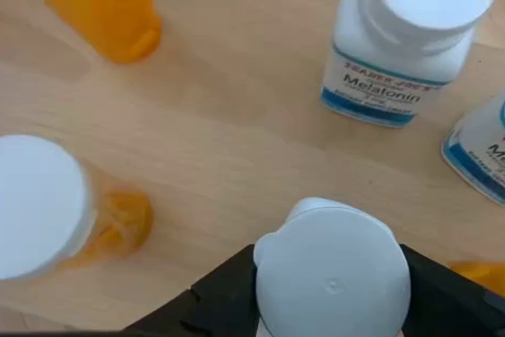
> Sliding a ruler held flat across the picture from its bottom edge upward, which of the white bottle seen at x=401, y=38 or the white cap seen at x=23, y=218 does the ruler reach first?
The white cap.
> Sorting by position in the frame with the lowest in the image listed first, which of the orange bottle seen at x=117, y=25 or the white cap seen at x=23, y=218 comes first?
The white cap.
> If the image's left-right axis were kept as is, which side of the orange bottle seen at x=117, y=25 would the white bottle seen at x=401, y=38 be on: left or right?
Right.
> Is the orange bottle seen at x=117, y=25 inside a full-height crop that spans from the image's left edge to the gripper?
Yes.
> Which side of the white bottle seen at x=401, y=38, left or right from the camera's view, is nearer to the white cap seen at x=23, y=218 for a hand to reach in?
Left.
